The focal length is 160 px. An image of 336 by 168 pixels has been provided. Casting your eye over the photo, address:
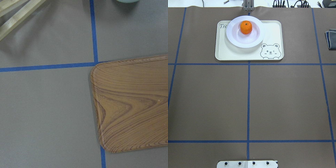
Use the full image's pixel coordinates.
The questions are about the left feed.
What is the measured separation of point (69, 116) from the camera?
15.60 inches

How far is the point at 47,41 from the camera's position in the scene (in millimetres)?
409

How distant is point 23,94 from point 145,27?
350 millimetres

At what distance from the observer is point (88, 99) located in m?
0.401

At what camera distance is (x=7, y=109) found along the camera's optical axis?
393mm

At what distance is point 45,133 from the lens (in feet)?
1.285

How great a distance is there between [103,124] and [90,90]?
0.284 ft

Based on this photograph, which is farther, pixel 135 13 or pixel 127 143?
pixel 135 13

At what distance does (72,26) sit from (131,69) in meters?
0.184

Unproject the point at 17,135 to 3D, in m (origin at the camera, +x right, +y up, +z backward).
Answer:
(-0.161, -0.125, -0.389)

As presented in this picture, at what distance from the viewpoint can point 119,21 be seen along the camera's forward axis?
0.418 metres

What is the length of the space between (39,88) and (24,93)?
0.038 meters

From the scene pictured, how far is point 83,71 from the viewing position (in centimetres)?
40.6

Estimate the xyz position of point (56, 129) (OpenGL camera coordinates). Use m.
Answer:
(-0.066, -0.111, -0.393)

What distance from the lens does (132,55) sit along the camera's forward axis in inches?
16.23

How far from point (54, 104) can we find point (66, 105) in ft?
0.102

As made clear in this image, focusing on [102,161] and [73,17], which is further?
[73,17]

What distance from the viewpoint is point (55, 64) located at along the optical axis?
406mm

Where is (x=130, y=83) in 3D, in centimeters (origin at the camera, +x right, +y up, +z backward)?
(11.1, 0.2, -39.6)

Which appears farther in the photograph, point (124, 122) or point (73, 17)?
point (73, 17)

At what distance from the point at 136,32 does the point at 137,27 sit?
1.6cm
